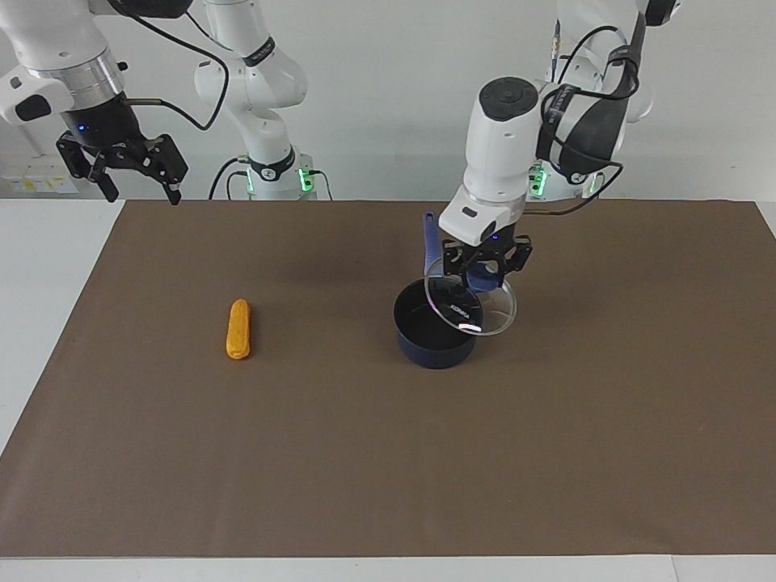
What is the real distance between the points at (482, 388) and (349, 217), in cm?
53.6
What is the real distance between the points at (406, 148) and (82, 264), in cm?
117.7
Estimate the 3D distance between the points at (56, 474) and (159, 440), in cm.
16.8
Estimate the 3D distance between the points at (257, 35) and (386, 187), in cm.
104.6
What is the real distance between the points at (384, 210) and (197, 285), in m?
0.462
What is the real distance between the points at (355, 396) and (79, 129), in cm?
59.4
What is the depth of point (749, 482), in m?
0.849
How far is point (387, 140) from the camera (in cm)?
185.8
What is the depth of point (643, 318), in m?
1.042
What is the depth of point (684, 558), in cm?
77.9
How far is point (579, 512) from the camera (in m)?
0.817
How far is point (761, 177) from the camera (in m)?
2.033
